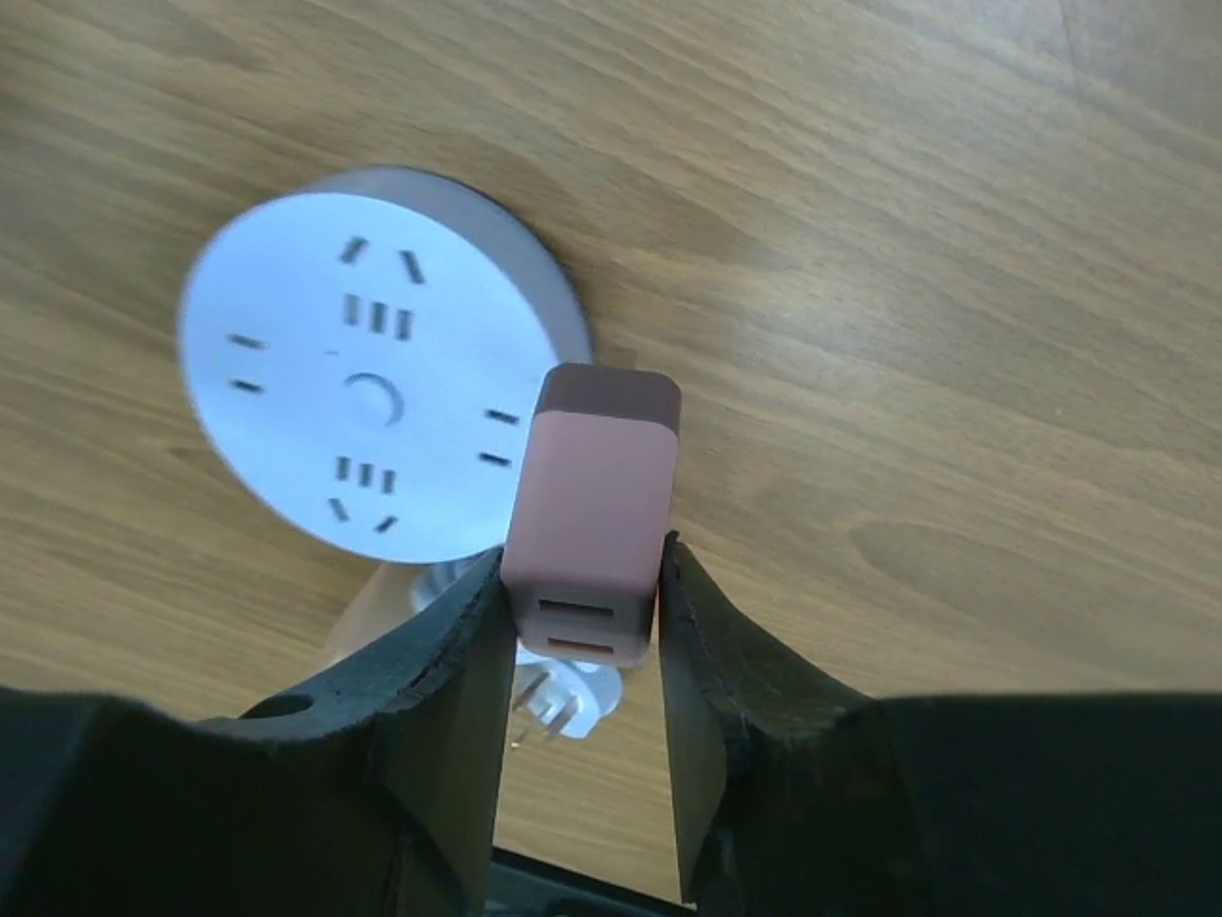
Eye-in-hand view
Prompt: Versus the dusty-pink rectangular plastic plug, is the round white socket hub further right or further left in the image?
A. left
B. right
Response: A. left

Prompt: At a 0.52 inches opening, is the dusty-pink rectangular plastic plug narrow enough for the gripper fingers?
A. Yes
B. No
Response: B. No

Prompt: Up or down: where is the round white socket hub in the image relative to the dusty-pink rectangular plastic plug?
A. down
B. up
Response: B. up

